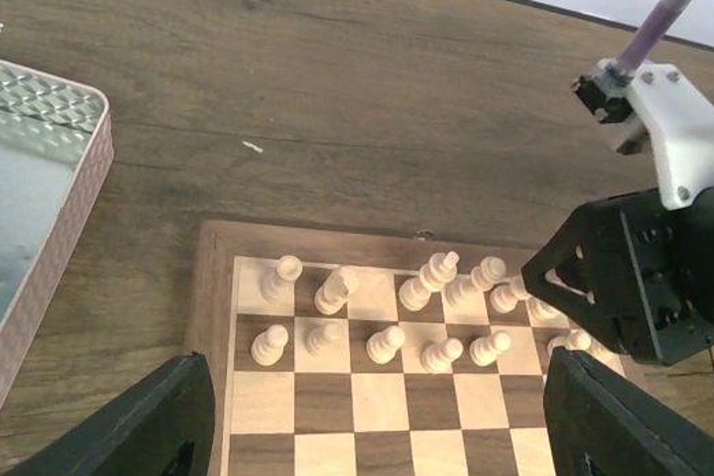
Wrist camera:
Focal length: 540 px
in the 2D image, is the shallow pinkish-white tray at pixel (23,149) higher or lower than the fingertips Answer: higher
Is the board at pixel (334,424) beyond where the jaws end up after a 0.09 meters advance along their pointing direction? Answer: yes
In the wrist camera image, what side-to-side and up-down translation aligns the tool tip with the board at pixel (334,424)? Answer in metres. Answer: left by 0.022 meters, then down by 0.149 meters
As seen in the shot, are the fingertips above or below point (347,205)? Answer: below
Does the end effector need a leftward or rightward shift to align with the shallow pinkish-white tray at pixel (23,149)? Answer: left
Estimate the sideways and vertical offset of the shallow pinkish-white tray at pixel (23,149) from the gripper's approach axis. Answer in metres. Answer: left by 0.207 meters, then down by 0.038 meters
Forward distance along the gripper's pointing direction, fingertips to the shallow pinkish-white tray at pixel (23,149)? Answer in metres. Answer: approx. 0.219 meters
